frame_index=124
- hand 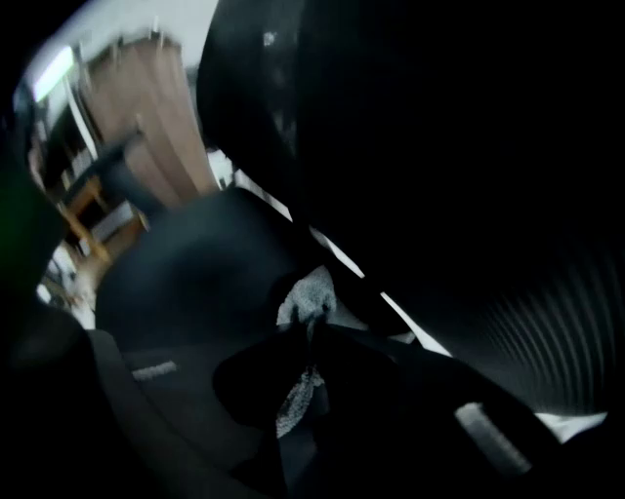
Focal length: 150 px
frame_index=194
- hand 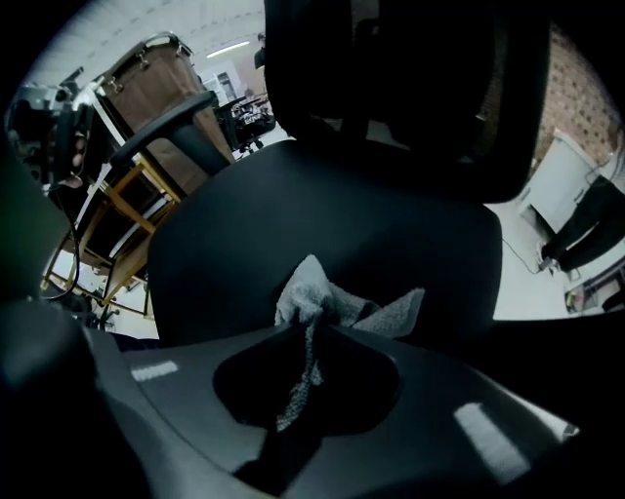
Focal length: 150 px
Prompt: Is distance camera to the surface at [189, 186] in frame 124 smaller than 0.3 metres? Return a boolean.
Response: false

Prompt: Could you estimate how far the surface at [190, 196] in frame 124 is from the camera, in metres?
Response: 0.509

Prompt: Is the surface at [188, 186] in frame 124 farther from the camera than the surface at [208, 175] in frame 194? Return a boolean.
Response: false

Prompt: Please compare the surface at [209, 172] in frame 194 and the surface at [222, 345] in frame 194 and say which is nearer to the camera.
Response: surface at [222, 345] in frame 194

